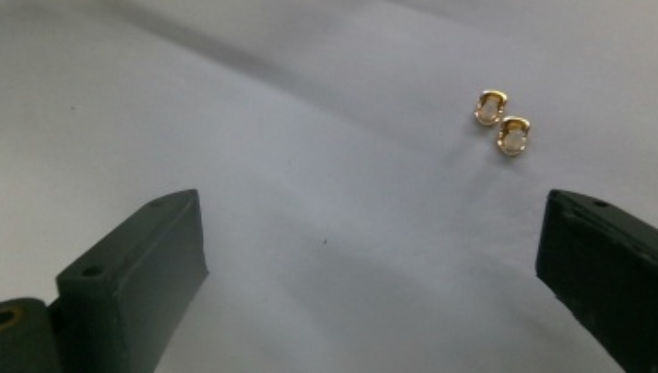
camera range to point column 452, row 172	13.4 centimeters
camera range to the white table at column 270, row 102	15.9 centimeters
camera range to point column 361, row 366	10.8 centimeters
camera range to point column 34, row 277	13.3 centimeters
camera range to point column 270, row 27	18.1 centimeters
camera range to point column 589, row 295	7.5 centimeters
